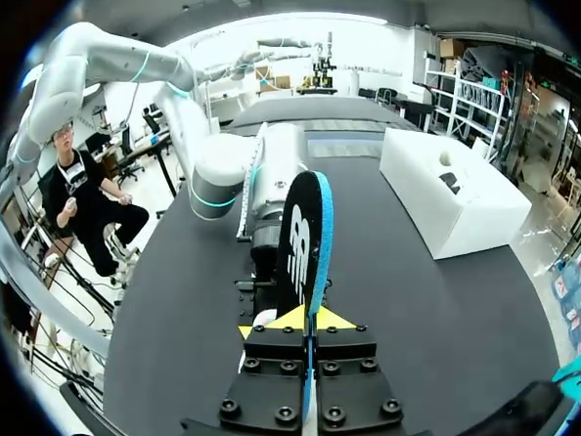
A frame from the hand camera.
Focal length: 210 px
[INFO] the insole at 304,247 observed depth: 114 mm
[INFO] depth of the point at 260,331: 80 mm
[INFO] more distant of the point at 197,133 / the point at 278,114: the point at 278,114
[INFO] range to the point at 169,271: 382 mm
